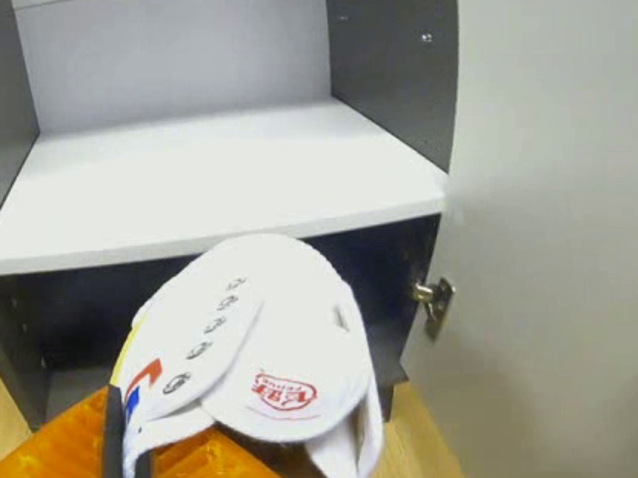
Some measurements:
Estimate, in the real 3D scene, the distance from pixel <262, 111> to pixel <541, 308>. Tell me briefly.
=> Roughly 38.7 cm.
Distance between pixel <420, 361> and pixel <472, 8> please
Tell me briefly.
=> ~32.3 cm
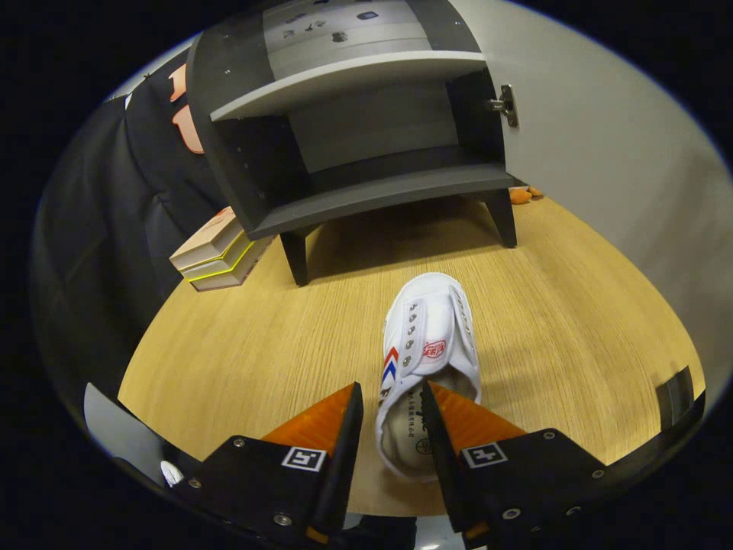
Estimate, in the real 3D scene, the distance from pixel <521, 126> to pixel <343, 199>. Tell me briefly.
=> Roughly 23.2 cm.
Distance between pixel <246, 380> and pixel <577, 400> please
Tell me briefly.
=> ~37.1 cm
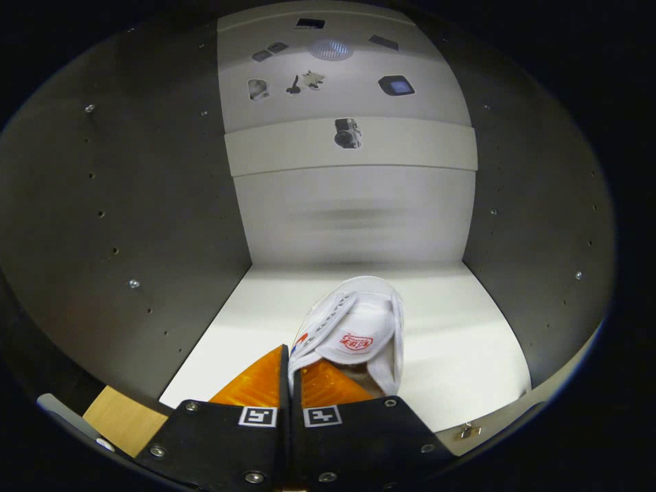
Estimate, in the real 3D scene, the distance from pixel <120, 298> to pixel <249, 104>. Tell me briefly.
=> Roughly 30.8 cm.
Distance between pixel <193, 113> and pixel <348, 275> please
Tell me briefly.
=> ~32.2 cm
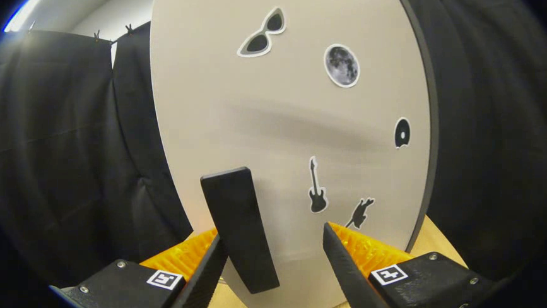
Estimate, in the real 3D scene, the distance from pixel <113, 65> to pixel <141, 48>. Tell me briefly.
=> Roughly 24.2 cm.
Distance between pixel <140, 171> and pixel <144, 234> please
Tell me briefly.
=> ~40.5 cm
